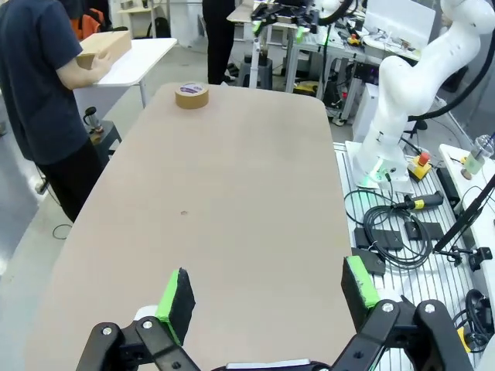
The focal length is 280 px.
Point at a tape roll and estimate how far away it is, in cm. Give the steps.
Position in the image: (191, 96)
Endpoints: (175, 95), (208, 95)
Apparent span = 208 - 175 = 33 px
Real span ≈ 10.4 cm
Distance from the camera = focal length · real span / apparent span = 280 · 10.4 / 33 = 88.2 cm
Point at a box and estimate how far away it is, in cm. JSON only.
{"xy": [116, 42], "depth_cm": 113.6}
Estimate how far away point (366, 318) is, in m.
0.09
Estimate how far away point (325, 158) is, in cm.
73.6
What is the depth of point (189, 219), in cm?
57.1
